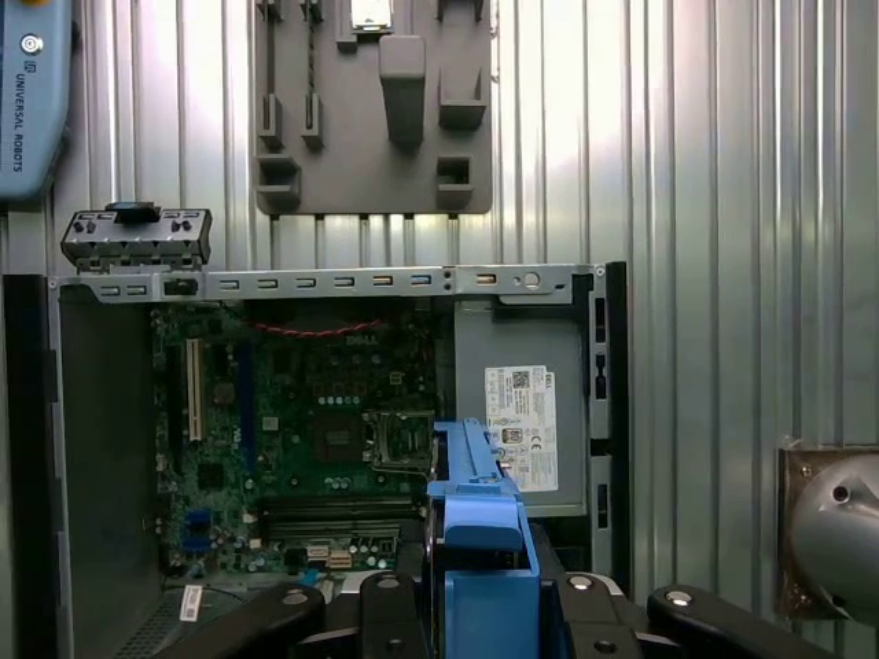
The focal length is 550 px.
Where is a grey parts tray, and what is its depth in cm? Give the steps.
Location: (331, 154)
Endpoints: (257, 107), (489, 107)
Apparent size = 489 - 257 = 232 px
Physical size ≈ 19.4 cm
Distance from the camera = focal length · physical size / apparent size = 550 · 19.4 / 232 = 46.0 cm
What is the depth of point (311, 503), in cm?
46.6
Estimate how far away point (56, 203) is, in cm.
47.5
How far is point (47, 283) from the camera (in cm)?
31.2
